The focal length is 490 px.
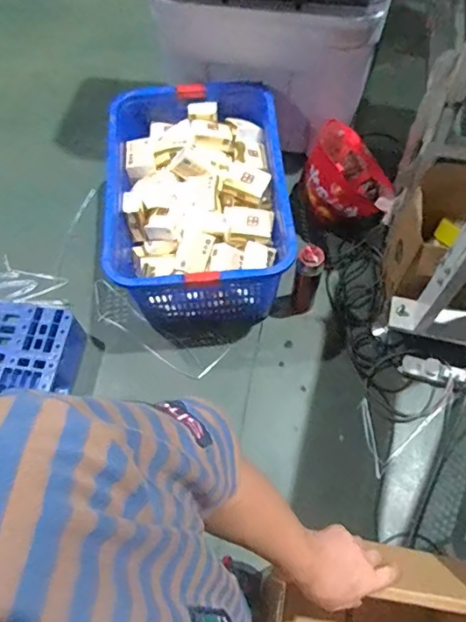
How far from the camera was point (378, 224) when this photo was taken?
1520mm

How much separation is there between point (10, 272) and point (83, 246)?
24.5cm

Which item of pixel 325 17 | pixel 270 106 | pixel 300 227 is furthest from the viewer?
pixel 300 227

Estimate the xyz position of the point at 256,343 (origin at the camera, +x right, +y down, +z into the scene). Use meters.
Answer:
(0.072, 0.102, 1.522)

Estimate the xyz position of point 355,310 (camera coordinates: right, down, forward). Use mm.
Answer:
(385, -1, 1540)

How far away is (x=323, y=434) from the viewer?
139.7 centimetres

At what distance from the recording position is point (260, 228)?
1404mm

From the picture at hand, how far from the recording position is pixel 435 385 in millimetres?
1419

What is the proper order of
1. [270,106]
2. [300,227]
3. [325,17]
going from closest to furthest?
[325,17] < [270,106] < [300,227]

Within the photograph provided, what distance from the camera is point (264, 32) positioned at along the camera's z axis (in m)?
1.396

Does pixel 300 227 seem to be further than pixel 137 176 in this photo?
Yes

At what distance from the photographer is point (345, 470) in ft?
4.407

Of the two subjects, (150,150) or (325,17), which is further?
(150,150)

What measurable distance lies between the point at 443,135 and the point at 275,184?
1.453 feet

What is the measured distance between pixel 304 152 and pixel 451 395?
891 millimetres

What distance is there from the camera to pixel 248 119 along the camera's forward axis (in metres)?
1.534

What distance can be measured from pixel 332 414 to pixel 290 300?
0.366 meters

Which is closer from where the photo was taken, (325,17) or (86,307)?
(325,17)

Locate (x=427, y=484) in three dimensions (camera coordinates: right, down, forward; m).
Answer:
(0.533, 0.473, 1.337)

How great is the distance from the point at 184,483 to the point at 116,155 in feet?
4.315

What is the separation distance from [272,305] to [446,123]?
67.8 cm

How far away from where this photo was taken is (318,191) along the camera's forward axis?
1.521 m

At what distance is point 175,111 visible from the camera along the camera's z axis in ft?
5.018
